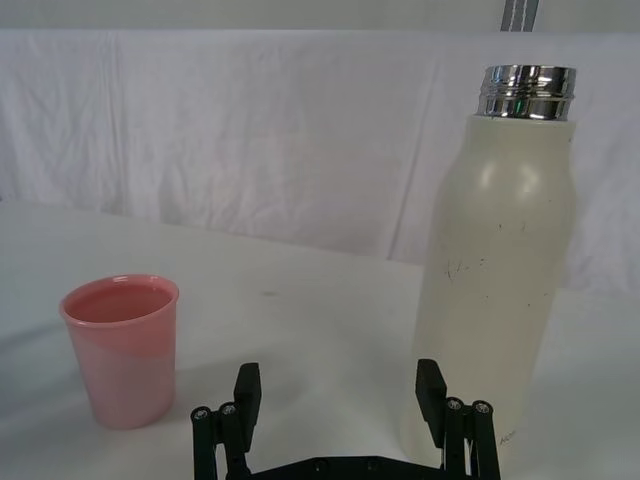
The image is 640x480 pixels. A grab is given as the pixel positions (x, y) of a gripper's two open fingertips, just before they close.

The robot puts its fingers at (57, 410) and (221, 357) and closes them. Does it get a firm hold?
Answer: No

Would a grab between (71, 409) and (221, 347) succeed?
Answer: No

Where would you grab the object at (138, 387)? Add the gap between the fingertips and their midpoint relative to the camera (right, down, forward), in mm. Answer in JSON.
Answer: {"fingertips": [[47, 349], [196, 318]], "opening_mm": 89, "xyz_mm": [-129, 57, 259]}

